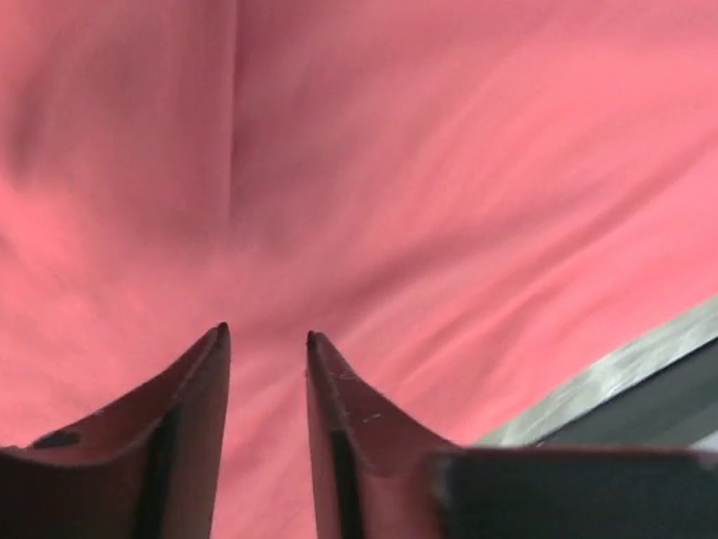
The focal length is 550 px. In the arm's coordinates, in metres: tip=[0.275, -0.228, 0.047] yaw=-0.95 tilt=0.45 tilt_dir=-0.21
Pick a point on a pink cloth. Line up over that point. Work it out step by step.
Pink cloth: pixel (450, 156)
Where the gripper would land: (235, 275)
Offset right in the picture ≈ 0.072 m
Offset up in the picture ≈ 0.033 m
Picture right, in the arm's axes = (cos(yaw), sin(yaw)) = (cos(-0.95), sin(-0.95)) = (0.582, -0.813)
Picture up, in the arm's axes = (-sin(yaw), cos(yaw)) = (0.813, 0.582)
Move = offset right * picture right + offset up * picture up = 0.072 * (0.582, -0.813) + 0.033 * (0.813, 0.582) = (0.069, -0.039) m
Goal = tip + move = (0.275, -0.228) + (0.069, -0.039) = (0.344, -0.267) m
Length of the move = sqrt(0.069^2 + (-0.039)^2) = 0.079 m
Lined up to begin with (within 0.02 m)? 0.079 >= 0.02, so no
